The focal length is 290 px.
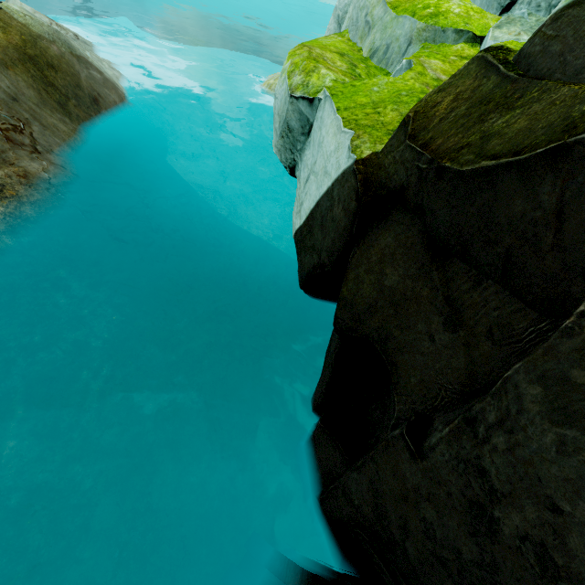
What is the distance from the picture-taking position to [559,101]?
143cm

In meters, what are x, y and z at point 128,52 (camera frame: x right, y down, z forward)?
(-5.55, -8.11, 9.89)

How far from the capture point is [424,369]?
72.0 inches

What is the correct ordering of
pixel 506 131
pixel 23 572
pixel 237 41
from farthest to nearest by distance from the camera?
pixel 237 41, pixel 23 572, pixel 506 131

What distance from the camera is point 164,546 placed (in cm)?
298

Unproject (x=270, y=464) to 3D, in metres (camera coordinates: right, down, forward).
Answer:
(-0.28, 2.15, 3.65)

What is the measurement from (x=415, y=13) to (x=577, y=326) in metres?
5.51

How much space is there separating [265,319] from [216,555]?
2977mm

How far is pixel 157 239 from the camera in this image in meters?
5.30

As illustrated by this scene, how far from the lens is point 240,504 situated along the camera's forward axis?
3.34m

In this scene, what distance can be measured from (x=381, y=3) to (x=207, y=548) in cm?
802

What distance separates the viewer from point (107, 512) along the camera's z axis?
3.04 m

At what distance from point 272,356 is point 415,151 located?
337 cm

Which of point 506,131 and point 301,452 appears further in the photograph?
point 301,452

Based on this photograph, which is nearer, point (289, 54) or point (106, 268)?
point (289, 54)

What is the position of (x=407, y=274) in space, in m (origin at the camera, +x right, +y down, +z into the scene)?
(0.83, -0.13, 2.11)

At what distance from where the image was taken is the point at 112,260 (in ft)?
15.6

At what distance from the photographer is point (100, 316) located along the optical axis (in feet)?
13.5

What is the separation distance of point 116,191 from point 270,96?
6425mm

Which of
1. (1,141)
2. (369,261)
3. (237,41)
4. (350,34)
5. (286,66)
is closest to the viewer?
(369,261)

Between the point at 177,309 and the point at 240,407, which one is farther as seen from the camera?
the point at 177,309

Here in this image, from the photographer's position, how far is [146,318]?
4.35m

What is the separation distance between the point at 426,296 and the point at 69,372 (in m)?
4.20
